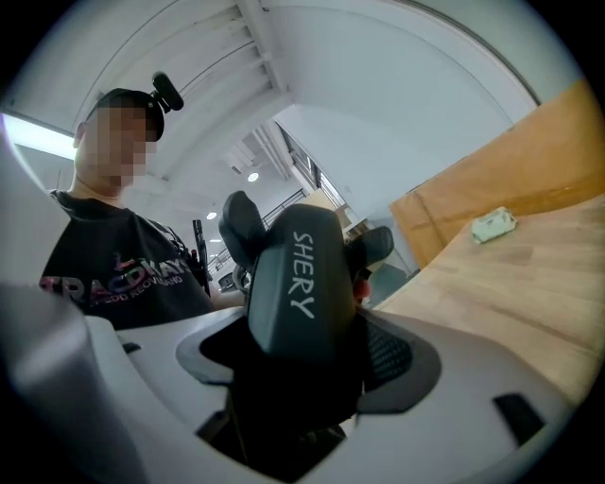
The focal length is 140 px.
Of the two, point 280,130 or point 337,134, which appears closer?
point 337,134

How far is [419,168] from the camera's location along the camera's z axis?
66.3 centimetres

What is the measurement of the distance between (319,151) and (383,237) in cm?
229.1

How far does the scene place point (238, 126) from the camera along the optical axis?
130.7 cm

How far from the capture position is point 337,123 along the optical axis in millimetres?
1076

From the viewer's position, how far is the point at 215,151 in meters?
1.417

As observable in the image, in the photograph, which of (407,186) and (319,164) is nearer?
(407,186)

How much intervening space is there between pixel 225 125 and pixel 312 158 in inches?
61.74

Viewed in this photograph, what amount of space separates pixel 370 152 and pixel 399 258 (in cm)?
98.5

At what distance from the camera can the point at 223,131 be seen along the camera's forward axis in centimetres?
132.2

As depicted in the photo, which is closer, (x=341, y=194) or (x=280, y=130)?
(x=341, y=194)

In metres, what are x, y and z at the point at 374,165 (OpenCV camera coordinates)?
(0.622, -0.627, 1.062)

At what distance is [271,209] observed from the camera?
20.418 feet

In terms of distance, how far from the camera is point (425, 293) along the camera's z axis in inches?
14.06

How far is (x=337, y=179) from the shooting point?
2.063 meters

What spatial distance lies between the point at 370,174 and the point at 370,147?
0.963ft

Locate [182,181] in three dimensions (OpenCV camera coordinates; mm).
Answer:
(-1616, -788, 1516)

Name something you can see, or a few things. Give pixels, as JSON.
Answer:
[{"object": "case", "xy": [298, 285]}]
